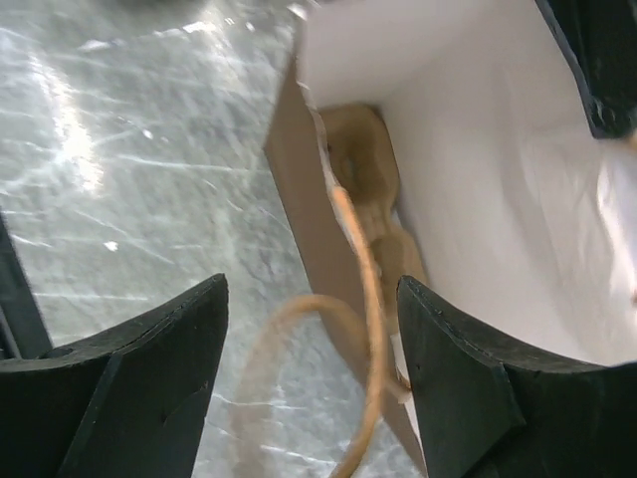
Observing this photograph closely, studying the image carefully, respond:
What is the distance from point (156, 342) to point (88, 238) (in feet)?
1.033

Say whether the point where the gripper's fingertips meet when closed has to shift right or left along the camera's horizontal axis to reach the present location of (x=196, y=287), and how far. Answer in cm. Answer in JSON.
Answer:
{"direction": "left", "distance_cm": 3.9}

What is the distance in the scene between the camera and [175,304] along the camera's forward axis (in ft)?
0.368

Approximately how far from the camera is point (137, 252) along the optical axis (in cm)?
35.9

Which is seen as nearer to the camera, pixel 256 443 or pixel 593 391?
pixel 593 391

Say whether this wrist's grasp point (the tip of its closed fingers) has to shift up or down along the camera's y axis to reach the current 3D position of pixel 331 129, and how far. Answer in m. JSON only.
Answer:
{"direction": "up", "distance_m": 0.118}

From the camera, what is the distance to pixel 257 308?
387 mm

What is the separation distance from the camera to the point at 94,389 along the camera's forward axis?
6.5cm

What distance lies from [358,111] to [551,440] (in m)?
0.336

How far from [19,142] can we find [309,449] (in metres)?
0.396

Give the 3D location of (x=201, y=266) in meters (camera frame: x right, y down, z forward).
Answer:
(-0.118, 0.028, 0.373)

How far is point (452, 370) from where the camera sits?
0.085 m

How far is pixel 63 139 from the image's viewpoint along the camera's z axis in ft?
1.119

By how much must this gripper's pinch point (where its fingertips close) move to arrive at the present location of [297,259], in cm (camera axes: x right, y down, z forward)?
(-2.4, 0.4, 24.6)

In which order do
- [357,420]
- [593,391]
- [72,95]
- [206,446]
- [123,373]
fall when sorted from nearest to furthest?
[593,391] → [123,373] → [72,95] → [206,446] → [357,420]

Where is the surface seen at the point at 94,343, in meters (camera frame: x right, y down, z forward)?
(-0.051, 0.023, 0.085)

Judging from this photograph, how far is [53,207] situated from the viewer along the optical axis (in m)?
0.341

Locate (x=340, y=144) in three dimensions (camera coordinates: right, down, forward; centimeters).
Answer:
(1.5, -8.9, 38.0)

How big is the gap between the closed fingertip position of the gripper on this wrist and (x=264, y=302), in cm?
25.0

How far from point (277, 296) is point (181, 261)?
0.319ft

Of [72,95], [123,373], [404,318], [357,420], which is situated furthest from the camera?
[357,420]

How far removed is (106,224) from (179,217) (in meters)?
0.064

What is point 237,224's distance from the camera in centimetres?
38.0

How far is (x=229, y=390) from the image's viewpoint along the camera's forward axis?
0.382 meters

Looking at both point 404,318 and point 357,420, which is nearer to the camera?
point 404,318

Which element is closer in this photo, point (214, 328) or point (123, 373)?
point (123, 373)

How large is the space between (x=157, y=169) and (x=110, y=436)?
32.8cm
